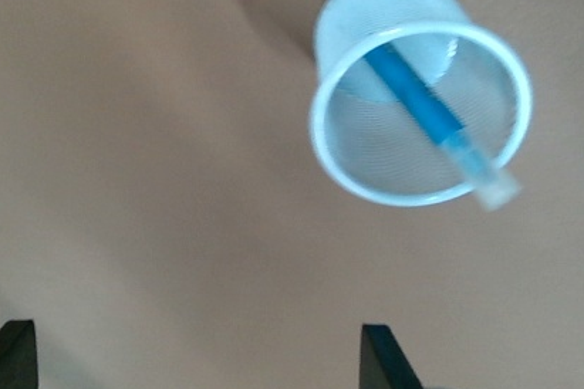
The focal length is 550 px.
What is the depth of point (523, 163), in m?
0.35
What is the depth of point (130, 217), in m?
0.40
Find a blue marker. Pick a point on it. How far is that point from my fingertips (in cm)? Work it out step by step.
Where the fingertips would meet: at (204, 337), depth ≈ 16.4 cm
Blue marker: at (422, 114), depth ≈ 24.8 cm
Forward = object depth - fingertip depth = 24.8 - 16.4 = 8.4 cm
Right of the fingertips ≈ 9.3 cm
Down from the fingertips ≈ -7.0 cm
Straight-line distance = sqrt(forward^2 + right^2 + down^2) = sqrt(8.4^2 + 9.3^2 + (-7.0)^2) = 14.4 cm
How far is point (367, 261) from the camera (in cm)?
40.4
